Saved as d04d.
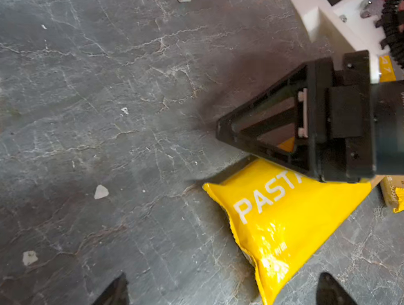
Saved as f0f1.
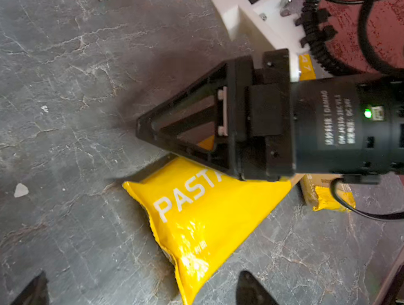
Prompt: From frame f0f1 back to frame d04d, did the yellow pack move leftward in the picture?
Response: no

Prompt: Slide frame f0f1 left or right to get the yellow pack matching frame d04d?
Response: right

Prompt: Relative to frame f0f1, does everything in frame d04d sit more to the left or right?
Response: right

